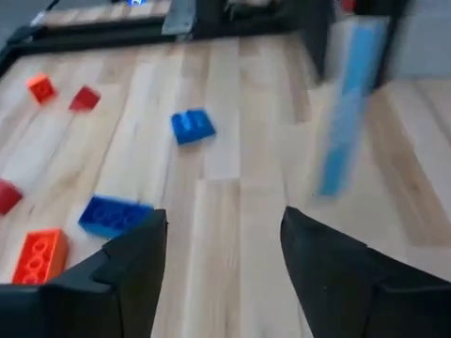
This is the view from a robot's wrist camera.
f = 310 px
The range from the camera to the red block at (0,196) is 31.9cm.
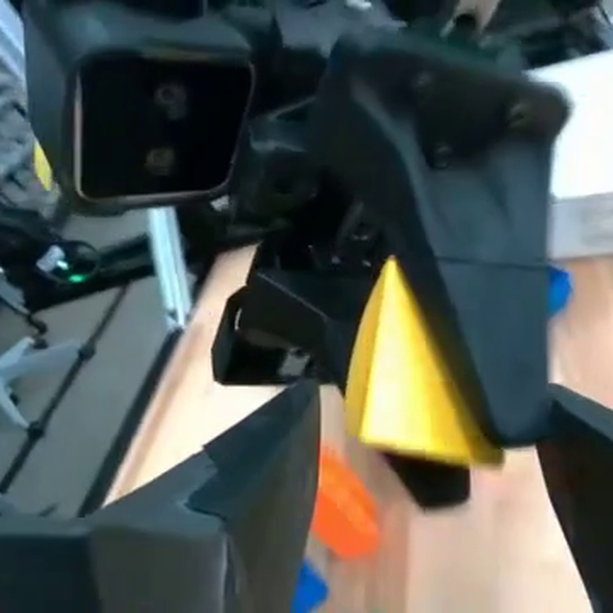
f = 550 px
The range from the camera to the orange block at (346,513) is 26.3cm.
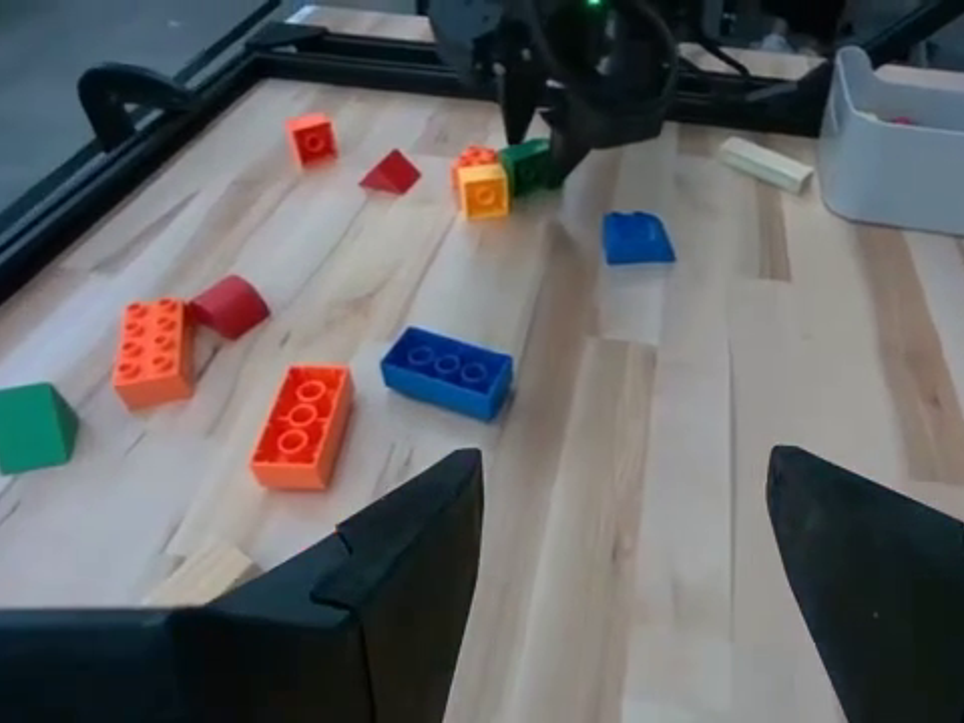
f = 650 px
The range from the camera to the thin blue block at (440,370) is 34.6cm.
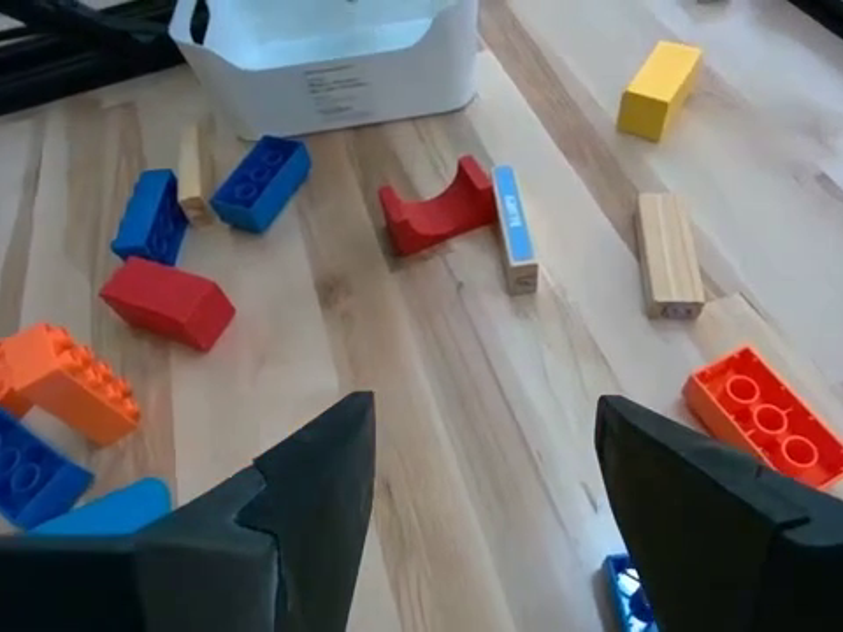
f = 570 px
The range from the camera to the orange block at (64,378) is 24.4cm.
